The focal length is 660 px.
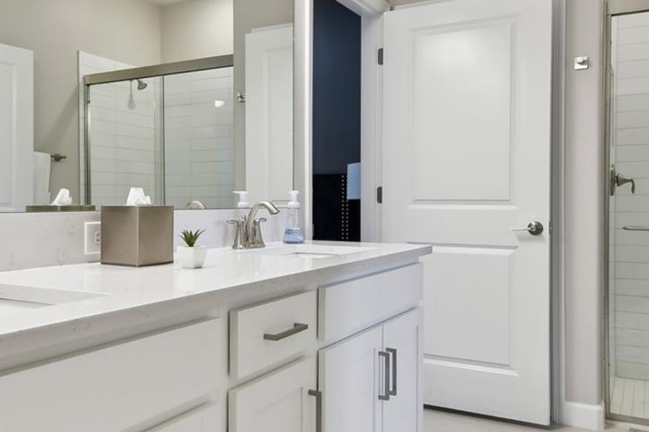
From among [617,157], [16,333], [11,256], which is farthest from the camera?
[617,157]

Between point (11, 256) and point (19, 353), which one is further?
point (11, 256)

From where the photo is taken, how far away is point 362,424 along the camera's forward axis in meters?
1.71

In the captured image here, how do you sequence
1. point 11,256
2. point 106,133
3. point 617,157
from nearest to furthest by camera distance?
point 11,256 → point 106,133 → point 617,157

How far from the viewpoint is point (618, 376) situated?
3230mm

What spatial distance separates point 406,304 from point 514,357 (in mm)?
1218

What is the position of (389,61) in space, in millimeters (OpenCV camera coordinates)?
(312, -777, 3263)

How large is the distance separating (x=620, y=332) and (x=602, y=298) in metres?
0.28

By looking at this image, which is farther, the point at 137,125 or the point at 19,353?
the point at 137,125

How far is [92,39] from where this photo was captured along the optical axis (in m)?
1.55

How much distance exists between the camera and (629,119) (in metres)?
3.20

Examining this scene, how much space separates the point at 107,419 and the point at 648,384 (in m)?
3.16

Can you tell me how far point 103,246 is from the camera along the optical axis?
1.53 metres

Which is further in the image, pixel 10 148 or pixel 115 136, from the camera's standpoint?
pixel 115 136

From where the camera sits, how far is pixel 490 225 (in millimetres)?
3066

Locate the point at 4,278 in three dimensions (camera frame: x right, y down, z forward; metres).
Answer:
(-0.62, 0.12, 1.23)

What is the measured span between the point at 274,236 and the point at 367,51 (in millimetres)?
1348

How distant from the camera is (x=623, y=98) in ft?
10.4

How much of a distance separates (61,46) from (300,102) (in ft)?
3.93

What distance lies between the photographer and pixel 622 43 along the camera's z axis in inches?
124

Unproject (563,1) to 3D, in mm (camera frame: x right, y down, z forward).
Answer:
(1075, -983, 3029)

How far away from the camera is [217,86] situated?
2012 mm

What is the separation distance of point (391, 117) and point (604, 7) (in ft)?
3.50
